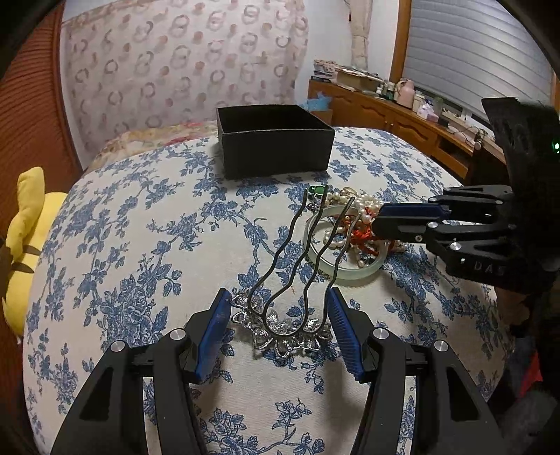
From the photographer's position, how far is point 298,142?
0.220 m

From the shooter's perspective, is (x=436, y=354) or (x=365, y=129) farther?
(x=365, y=129)

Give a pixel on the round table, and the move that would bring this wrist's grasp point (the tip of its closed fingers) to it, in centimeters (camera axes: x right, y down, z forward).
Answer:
(123, 228), offset (-15.6, -4.5, 4.3)

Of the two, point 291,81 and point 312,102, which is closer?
point 312,102

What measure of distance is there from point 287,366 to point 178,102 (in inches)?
83.68

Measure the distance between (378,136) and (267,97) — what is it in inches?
73.87

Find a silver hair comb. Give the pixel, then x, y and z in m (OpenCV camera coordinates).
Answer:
(284, 327), at (0.003, 0.056, 0.127)

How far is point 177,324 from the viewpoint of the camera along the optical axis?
0.397 ft

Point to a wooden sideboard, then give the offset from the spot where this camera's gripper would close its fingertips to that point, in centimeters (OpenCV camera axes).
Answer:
[403, 116], offset (83.5, -86.3, 98.3)

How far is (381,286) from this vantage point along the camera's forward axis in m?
0.151

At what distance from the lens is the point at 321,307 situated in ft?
0.454

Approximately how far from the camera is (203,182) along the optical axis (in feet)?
0.747

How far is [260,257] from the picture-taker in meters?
0.163

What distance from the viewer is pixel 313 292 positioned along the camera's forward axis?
0.478 feet

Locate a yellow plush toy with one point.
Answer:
(25, 217)

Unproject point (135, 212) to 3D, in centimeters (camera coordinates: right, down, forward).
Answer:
(-15.1, -2.6, 18.8)

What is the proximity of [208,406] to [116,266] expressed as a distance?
5.24 inches

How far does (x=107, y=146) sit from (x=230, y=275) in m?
1.321

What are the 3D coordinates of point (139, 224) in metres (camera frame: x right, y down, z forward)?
(-0.136, -0.013, 0.178)

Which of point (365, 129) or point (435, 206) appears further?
point (365, 129)

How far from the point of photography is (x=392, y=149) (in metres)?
0.358
